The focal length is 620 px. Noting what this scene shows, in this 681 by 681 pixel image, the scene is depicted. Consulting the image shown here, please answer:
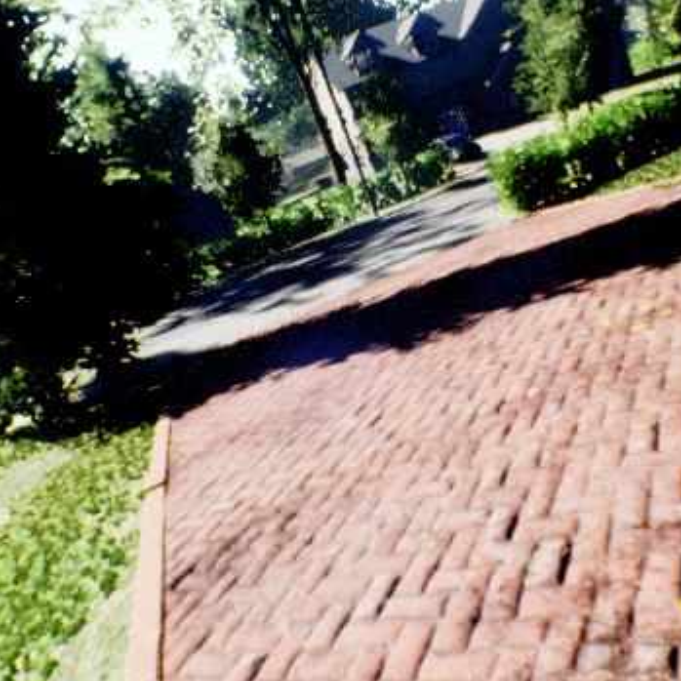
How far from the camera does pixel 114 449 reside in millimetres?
8722

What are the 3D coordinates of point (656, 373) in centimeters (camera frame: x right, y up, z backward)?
(217, -21, -425)

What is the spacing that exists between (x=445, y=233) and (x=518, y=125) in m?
28.9

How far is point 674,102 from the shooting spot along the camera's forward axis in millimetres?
17056

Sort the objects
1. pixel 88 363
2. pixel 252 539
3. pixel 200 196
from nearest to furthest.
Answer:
pixel 252 539 → pixel 88 363 → pixel 200 196

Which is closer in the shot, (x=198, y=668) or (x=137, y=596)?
(x=198, y=668)

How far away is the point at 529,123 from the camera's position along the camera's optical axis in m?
42.2

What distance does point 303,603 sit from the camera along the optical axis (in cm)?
348

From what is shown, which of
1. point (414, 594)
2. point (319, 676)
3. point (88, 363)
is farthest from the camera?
point (88, 363)

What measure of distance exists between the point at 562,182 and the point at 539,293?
476 inches

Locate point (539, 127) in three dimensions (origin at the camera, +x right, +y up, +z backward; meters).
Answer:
(13.12, 14.10, -39.40)

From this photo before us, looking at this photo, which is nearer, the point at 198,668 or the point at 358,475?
the point at 198,668

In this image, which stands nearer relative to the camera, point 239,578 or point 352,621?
point 352,621

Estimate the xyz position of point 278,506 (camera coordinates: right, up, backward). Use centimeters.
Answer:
(-44, -117, -468)

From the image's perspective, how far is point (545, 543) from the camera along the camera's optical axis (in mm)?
3134

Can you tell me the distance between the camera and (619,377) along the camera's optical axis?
174 inches

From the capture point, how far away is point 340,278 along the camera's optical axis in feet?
59.7

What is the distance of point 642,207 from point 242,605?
29.8ft

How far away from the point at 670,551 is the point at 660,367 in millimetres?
1888

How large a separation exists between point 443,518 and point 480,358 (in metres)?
2.48

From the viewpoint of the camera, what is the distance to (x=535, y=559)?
3.06 meters

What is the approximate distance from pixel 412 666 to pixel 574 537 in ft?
3.20

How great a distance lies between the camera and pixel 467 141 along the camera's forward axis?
36890mm
